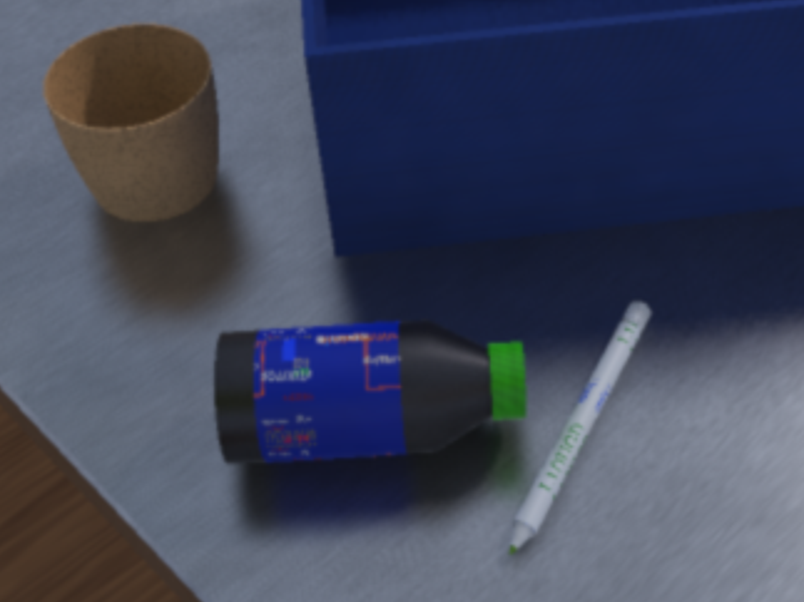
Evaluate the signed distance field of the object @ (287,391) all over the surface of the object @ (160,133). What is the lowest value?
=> 0.104 m.
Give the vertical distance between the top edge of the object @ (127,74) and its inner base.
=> 0.060 m.
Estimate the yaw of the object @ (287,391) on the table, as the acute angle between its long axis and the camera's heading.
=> 87 deg.
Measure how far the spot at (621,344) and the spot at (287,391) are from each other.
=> 0.144 m.
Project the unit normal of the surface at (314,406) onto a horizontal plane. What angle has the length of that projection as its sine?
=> 50 deg.
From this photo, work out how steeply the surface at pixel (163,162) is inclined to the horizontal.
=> 85 deg.
